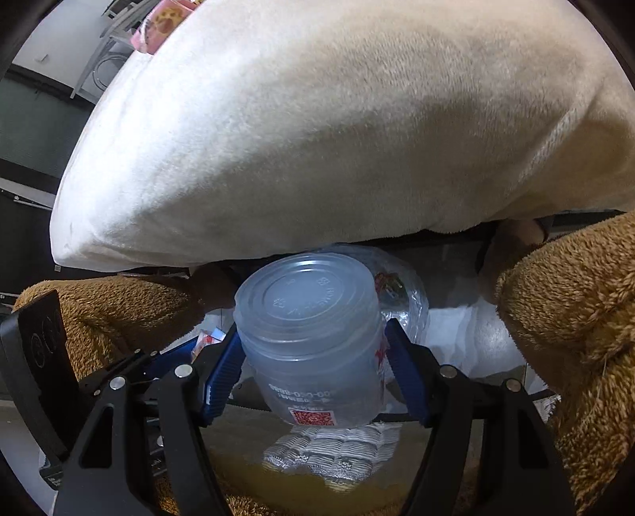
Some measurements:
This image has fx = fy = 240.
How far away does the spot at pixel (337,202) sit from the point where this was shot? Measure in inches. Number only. 5.5
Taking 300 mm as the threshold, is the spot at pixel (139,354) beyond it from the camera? No
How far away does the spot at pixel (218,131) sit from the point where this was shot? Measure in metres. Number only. 0.096
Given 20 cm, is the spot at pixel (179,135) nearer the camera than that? Yes
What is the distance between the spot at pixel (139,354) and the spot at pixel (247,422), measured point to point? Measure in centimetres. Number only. 31.8
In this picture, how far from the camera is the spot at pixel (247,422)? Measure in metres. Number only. 0.376
